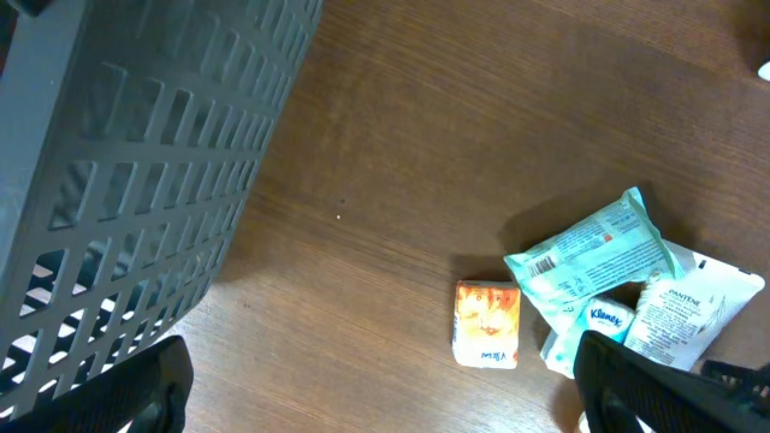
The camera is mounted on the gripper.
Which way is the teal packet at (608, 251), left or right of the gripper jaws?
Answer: Right!
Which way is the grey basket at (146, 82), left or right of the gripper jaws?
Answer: Left!
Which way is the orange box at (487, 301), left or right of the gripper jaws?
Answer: Right!
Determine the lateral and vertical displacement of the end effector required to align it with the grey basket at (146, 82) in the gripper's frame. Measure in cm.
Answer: You'd move 9.8cm to the left and 5.2cm up.
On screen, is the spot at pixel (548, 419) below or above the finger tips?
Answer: The spot at pixel (548, 419) appears below the finger tips in the shot.
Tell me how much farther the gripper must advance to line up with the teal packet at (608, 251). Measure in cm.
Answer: 20.3cm.
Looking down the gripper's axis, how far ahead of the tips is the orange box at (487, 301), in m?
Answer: Estimated 0.205m.
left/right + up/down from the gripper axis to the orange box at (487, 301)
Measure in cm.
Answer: Move the gripper 8.8cm to the right and 14.5cm down.
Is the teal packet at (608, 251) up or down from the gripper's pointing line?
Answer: It's down in the gripper's frame.
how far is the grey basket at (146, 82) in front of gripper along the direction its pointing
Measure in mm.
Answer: That'd be 96mm.
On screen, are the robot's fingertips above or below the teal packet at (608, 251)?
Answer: The robot's fingertips appear below the teal packet at (608, 251) in the picture.
